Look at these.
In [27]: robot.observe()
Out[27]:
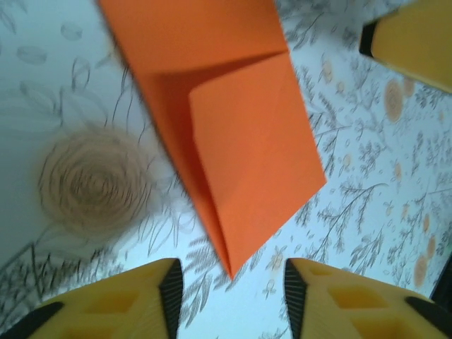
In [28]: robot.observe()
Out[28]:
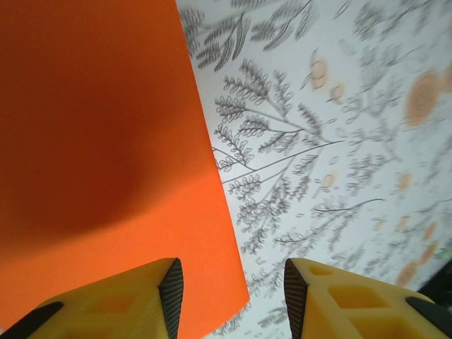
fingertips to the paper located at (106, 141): 6.2 cm
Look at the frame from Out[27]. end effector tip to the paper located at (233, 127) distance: 6.7 cm
